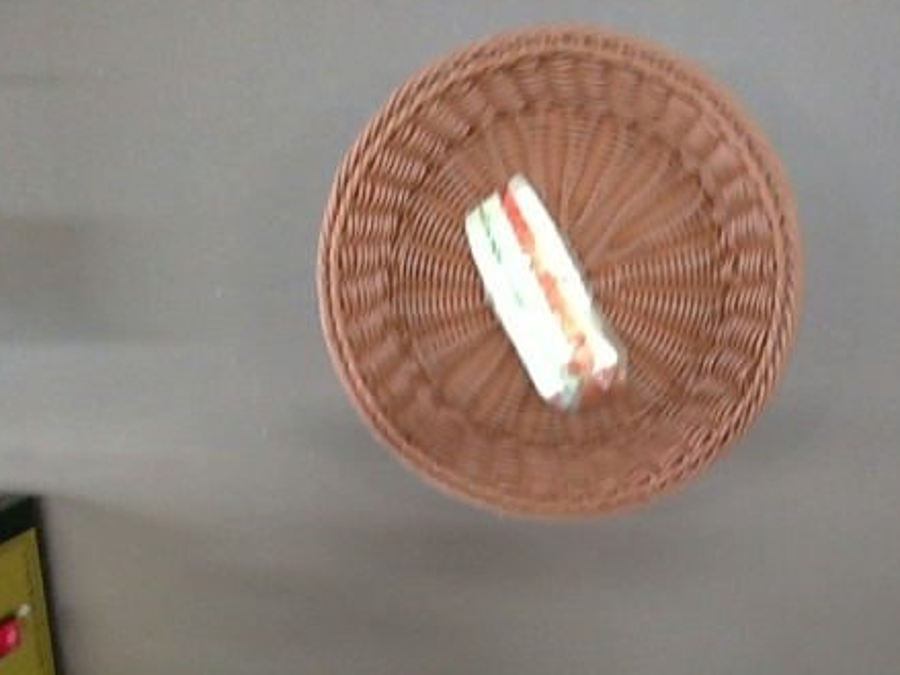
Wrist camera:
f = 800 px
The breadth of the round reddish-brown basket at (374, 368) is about 29 cm.
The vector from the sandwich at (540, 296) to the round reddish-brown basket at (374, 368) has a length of 13 cm.
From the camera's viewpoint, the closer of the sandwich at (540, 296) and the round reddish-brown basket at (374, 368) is the sandwich.
